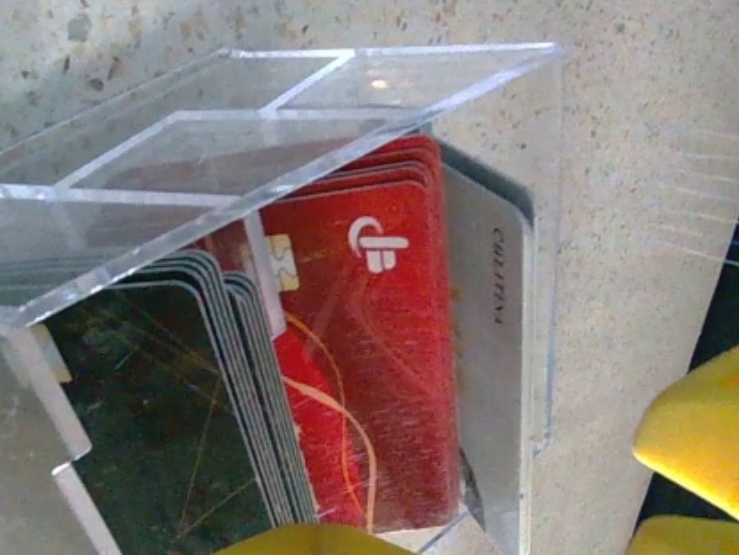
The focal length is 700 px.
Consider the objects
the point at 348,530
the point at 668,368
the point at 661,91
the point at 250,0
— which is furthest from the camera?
the point at 668,368

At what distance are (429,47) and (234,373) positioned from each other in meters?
0.14

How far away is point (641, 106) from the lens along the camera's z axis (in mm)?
362

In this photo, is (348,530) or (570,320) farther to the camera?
(570,320)

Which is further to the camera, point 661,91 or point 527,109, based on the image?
point 661,91

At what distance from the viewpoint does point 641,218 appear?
0.42 metres

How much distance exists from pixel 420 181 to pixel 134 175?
44mm

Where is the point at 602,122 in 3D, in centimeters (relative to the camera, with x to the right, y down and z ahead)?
(10.5, -7.0, 32.7)

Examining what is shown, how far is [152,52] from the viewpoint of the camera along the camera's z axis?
13.2 cm

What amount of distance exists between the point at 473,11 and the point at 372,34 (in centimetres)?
5.0

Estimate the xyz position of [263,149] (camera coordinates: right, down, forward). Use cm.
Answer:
(-1.6, -1.9, 10.4)

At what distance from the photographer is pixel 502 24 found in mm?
233

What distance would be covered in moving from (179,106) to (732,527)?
113 mm

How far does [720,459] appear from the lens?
0.13m

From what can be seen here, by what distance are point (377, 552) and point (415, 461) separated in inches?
2.39

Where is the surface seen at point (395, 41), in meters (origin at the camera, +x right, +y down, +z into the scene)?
(0.007, -0.063, 0.191)

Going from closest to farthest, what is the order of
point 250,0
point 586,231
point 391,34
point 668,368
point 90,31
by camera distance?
point 90,31 < point 250,0 < point 391,34 < point 586,231 < point 668,368

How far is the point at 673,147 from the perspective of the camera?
16.83 inches

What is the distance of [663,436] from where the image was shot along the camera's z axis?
0.13 m

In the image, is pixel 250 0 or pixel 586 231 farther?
pixel 586 231

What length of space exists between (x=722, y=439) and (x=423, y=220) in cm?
6.5

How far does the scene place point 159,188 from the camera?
0.319 ft

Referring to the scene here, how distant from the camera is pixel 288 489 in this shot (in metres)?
0.11
